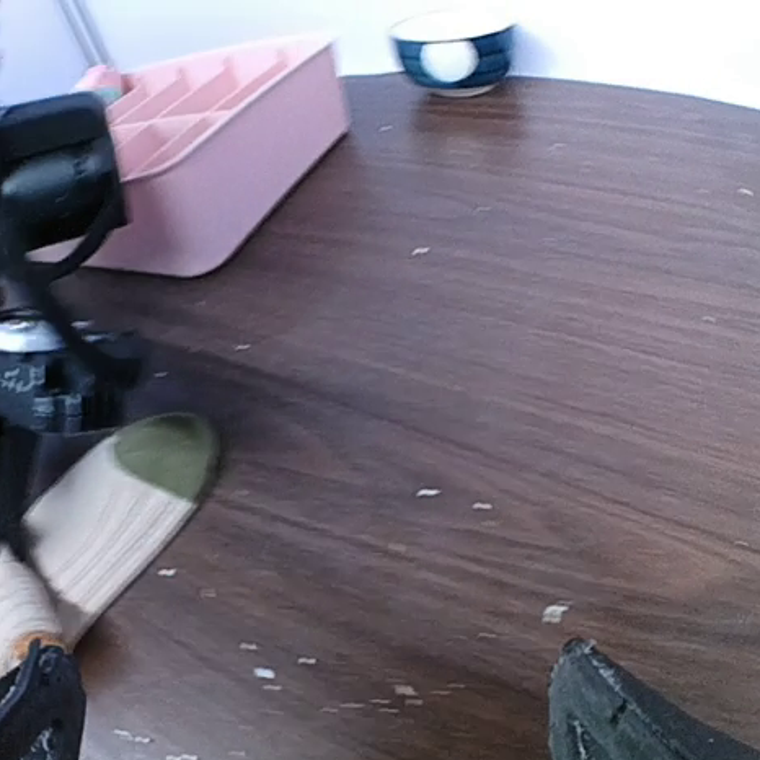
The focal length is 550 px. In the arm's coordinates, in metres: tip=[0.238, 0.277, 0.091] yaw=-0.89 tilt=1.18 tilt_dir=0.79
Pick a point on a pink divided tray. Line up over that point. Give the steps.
Pink divided tray: at (222, 129)
Spot straight below the gripper: (386, 733)
Offset right in the picture ≈ -0.048 m
Offset up in the picture ≈ 0.287 m
Picture right, in the arm's axes = (cos(yaw), sin(yaw)) = (cos(-0.89), sin(-0.89)) = (0.629, -0.777)
Picture up, in the arm's axes = (-sin(yaw), cos(yaw)) = (0.777, 0.629)
Move = offset right · picture right + offset up · picture up = -0.048 · (0.629, -0.777) + 0.287 · (0.777, 0.629) = (0.193, 0.218) m
Target = tip + move = (0.238, 0.277) + (0.193, 0.218) = (0.431, 0.495) m
Distance to move = √(0.193² + 0.218²) = 0.291 m
Already lined up (within 0.02 m)? 0.291 ≥ 0.02, so no
